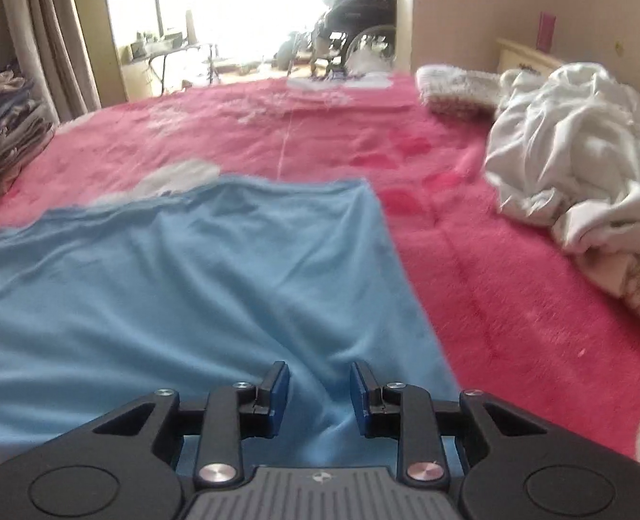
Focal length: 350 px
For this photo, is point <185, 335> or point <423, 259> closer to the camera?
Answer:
point <185, 335>
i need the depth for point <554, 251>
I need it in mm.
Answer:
256 mm
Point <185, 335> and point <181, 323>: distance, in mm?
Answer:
9 mm
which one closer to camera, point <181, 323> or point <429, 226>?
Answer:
point <181, 323>
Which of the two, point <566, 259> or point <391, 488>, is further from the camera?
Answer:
point <566, 259>
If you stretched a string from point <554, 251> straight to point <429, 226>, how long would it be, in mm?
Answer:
114 mm
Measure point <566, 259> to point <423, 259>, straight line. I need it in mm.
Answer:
132 mm
